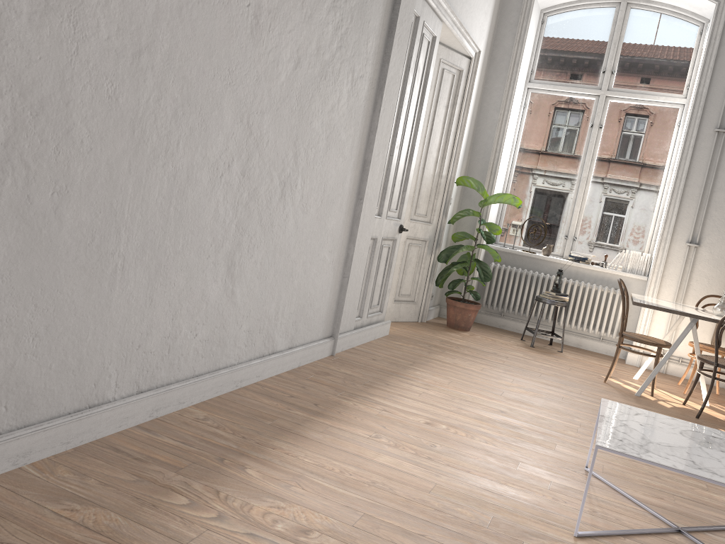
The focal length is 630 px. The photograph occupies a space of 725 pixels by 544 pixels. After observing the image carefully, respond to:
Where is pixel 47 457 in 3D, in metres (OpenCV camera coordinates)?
(-1.19, 0.68, 2.36)

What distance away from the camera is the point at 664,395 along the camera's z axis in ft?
18.0

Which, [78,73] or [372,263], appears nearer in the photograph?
[78,73]

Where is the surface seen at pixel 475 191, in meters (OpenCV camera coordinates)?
(1.30, -0.99, 7.24)

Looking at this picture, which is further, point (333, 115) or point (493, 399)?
point (493, 399)

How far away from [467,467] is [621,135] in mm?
5351

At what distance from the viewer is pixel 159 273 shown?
2763 millimetres

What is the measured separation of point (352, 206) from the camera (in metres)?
4.51

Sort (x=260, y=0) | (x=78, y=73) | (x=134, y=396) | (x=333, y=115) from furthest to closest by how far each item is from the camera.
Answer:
(x=333, y=115) > (x=260, y=0) > (x=134, y=396) > (x=78, y=73)

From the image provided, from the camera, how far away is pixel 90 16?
2.15m

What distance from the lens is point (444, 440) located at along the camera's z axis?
132 inches

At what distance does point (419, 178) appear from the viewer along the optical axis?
6.36m

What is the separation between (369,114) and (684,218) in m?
3.85

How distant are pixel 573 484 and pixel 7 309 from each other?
102 inches

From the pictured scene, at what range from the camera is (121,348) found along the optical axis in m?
2.65

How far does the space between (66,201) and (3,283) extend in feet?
1.17

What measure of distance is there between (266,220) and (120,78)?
1286 mm

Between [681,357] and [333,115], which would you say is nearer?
[333,115]

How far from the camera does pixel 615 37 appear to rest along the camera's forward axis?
277 inches

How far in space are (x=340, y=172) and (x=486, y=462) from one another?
2.09 metres

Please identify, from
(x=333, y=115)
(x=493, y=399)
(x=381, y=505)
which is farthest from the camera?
(x=493, y=399)

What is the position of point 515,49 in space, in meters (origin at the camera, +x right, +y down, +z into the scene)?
(1.70, -2.53, 6.98)

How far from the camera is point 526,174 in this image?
7.51 metres
